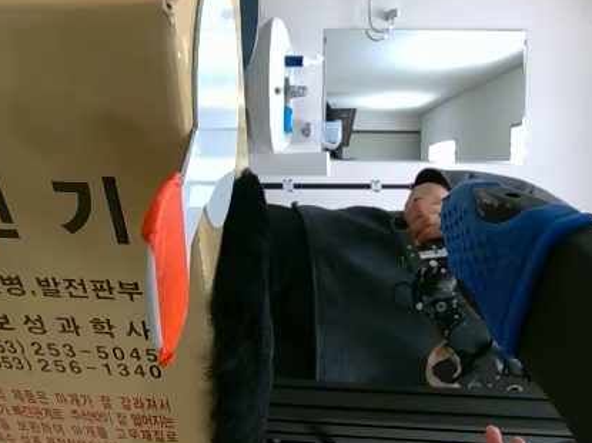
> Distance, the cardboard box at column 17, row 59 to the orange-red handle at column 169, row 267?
Roughly 5.1 centimeters.
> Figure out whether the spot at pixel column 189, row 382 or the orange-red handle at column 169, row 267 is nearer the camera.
The orange-red handle at column 169, row 267.
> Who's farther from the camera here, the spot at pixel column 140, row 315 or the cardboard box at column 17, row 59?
The spot at pixel column 140, row 315.
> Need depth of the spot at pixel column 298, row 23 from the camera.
Roughly 265.2 centimeters.
